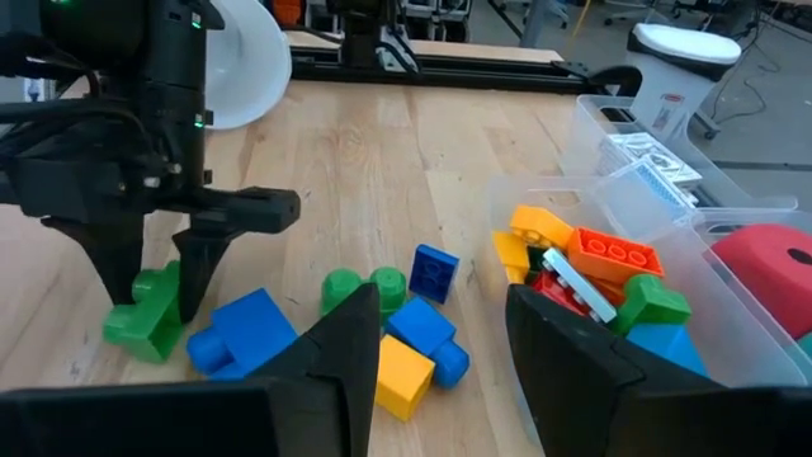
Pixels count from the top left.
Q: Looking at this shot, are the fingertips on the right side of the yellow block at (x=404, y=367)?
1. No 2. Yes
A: 2
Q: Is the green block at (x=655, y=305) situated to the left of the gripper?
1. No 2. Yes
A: 1
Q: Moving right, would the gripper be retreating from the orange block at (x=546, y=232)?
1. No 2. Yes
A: 1
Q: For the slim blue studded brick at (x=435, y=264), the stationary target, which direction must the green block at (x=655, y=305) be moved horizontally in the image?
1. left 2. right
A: 1
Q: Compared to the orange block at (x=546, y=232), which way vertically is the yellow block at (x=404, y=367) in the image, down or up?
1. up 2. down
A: 2
